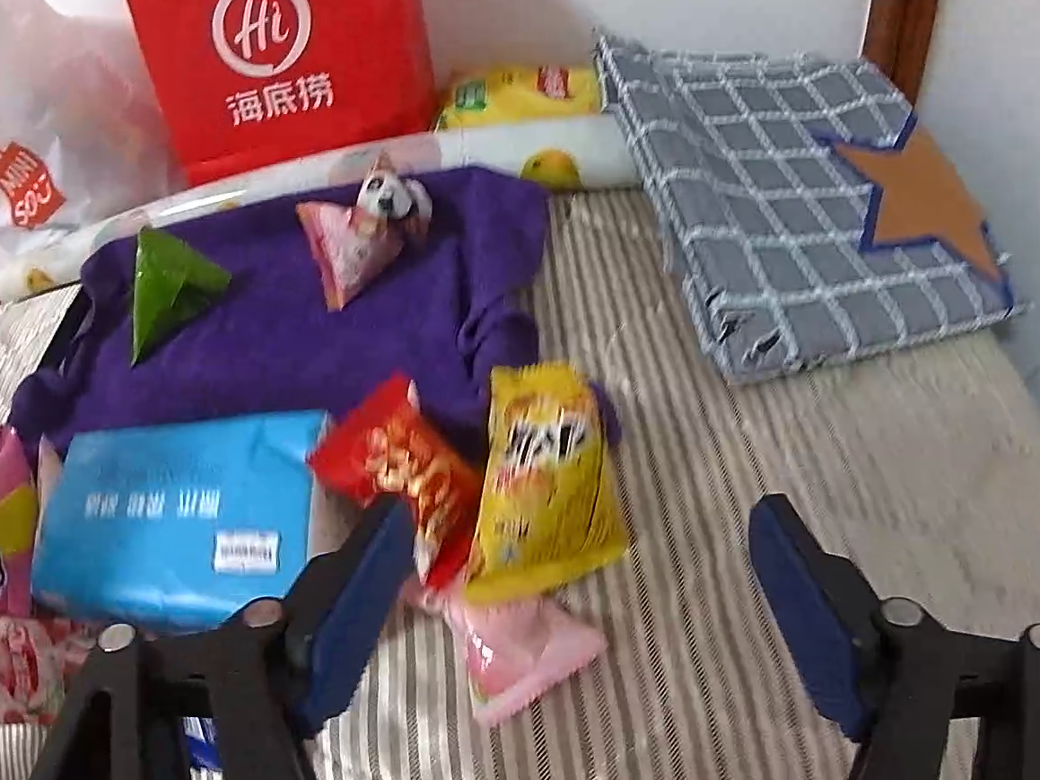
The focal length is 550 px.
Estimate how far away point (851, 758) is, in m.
0.152
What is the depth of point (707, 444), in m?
0.254
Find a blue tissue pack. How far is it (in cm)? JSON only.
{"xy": [164, 525], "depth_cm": 15.5}
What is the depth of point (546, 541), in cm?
18.3
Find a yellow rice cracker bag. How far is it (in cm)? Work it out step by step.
Position in the image: (553, 521)
Edge pixels: (485, 479), (615, 495)
Span in the image = √((615 - 485)² + (495 - 479)²) = 131 px
True span ≈ 4.6 cm
Distance from the camera = focal length × true span / span in the image = 550 × 4.6 / 131 = 19.3 cm
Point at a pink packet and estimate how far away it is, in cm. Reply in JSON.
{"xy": [523, 646], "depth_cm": 17.2}
